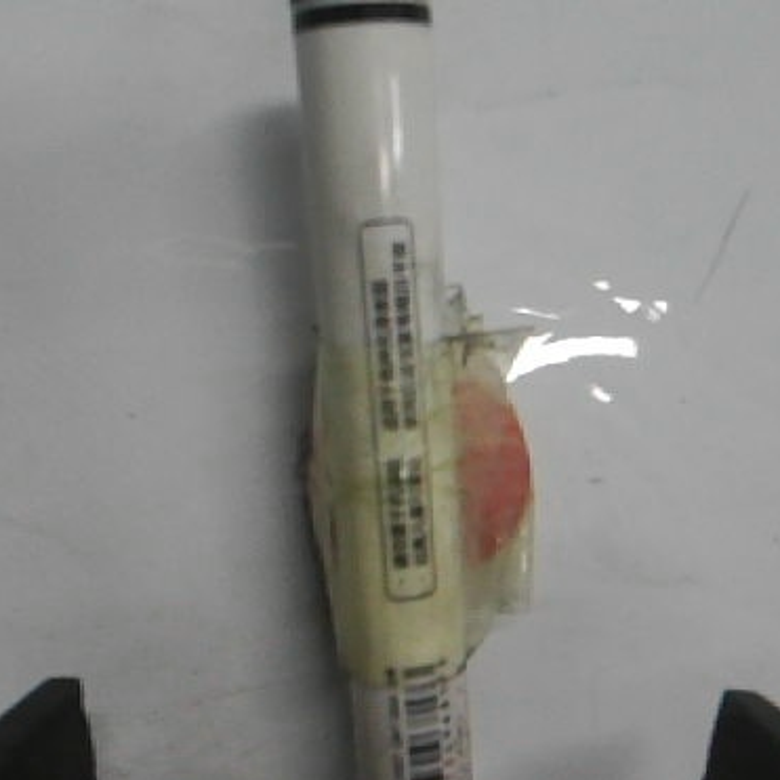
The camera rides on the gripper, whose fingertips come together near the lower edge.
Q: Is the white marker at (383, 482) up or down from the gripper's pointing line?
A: up
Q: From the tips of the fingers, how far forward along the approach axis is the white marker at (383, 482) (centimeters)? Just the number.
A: 1.4
